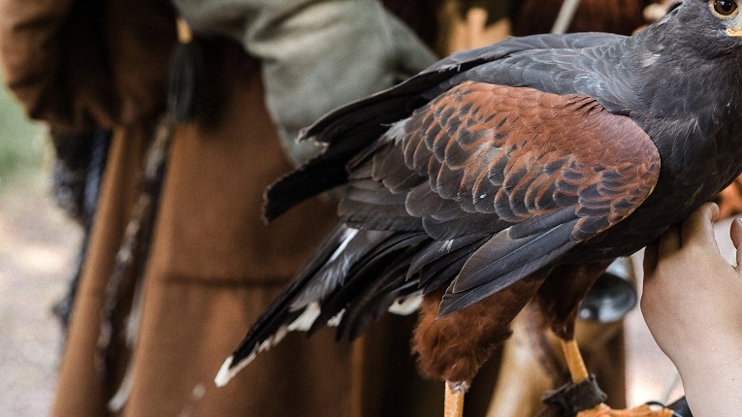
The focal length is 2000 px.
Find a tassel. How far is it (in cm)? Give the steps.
Position in the image: (185, 78)
Edge pixels: (183, 124), (185, 20)
Size in the image = sqrt((185 - 183)**2 + (124 - 20)**2) = 104 px
Real size ~ 8.4 cm
Distance = focal length * real size / size in the image = 2000 * 8.4 / 104 = 161.5 cm
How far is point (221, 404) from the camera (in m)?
1.65
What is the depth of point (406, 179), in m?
1.30
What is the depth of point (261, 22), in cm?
155.6
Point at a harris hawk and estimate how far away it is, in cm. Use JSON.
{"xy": [531, 191], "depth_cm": 121.9}
